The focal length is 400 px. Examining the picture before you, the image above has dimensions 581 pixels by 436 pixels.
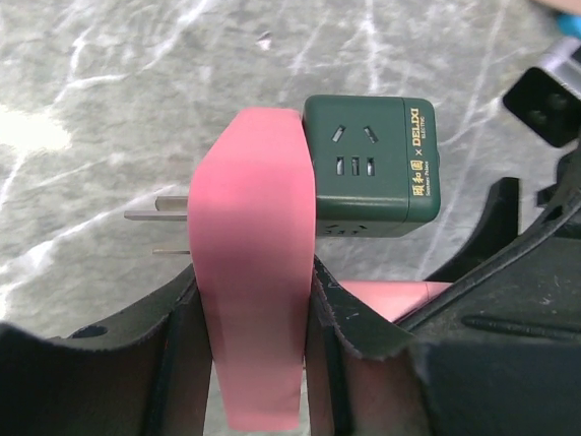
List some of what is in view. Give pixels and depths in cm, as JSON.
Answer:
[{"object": "pink plug", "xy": [248, 190], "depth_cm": 9.8}, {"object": "green socket cube", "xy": [372, 154], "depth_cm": 16.6}]

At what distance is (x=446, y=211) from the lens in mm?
351

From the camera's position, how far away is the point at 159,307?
0.295 feet

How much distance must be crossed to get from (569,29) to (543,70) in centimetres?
28.9

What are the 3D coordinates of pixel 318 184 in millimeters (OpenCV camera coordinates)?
(11, -13, 160)

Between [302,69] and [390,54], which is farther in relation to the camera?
[390,54]

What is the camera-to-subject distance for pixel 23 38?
197mm

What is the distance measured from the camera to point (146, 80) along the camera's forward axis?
22.7cm

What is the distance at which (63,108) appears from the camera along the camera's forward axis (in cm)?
20.8

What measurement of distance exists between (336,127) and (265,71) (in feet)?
0.383

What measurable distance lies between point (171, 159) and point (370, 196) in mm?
131

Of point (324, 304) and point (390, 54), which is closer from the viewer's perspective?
point (324, 304)

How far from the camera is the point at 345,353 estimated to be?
0.212 ft

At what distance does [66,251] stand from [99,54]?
0.363 ft

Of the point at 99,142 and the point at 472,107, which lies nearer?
the point at 99,142

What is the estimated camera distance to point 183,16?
0.767ft

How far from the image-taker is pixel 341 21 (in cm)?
28.6

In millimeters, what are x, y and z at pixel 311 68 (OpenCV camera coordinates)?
(14, -104, 277)
